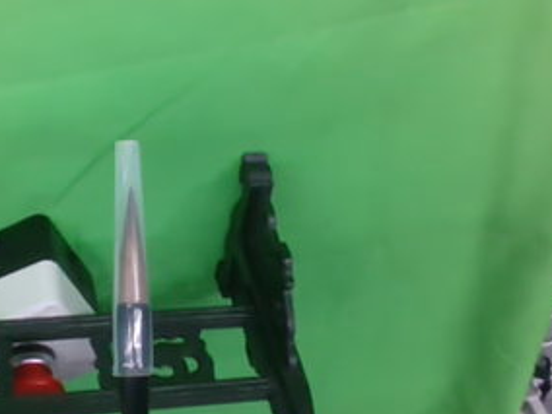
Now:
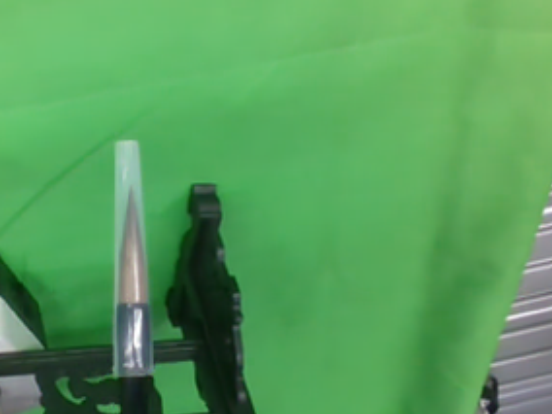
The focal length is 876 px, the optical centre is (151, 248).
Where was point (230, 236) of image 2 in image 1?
[281, 204]
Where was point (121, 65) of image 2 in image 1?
[174, 32]
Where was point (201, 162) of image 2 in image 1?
[252, 130]
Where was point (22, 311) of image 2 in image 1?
[76, 279]
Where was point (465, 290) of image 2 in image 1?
[518, 264]
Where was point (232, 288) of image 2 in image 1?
[284, 254]
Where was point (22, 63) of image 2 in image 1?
[78, 30]
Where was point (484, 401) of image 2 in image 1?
[537, 380]
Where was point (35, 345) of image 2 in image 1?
[88, 310]
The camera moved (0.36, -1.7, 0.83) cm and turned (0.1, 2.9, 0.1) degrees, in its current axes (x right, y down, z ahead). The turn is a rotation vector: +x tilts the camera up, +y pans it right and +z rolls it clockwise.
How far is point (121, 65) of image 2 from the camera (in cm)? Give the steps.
In image 1: (174, 32)
Lens distortion: small
Corrected for the turn = (174, 32) rotated by (-0.1, -2.9, -0.1) degrees = (129, 34)
Disparity in y = 34 - 65 = -31 px
Pixels from centre = 34 - 248 = -214 px
Depth = (focal length × move down - pixels from centre × move ahead) / disparity = (876 × (-1.7) - (-214) × 0.83) / (-31) = (-1489.2 - (-177.62)) / (-31) = -1311.58 / (-31) = 42.3 cm
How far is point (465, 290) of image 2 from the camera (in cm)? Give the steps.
In image 1: (518, 264)
Lens distortion: small
Corrected for the turn = (518, 264) rotated by (-0.1, -2.9, -0.1) degrees = (467, 265)
Disparity in y = 265 - 290 = -25 px
Pixels from centre = 265 - 248 = 17 px
Depth = (focal length × move down - pixels from centre × move ahead) / disparity = (876 × (-1.7) - 17 × 0.83) / (-25) = (-1489.2 - 14.11) / (-25) = -1503.31 / (-25) = 60.1 cm
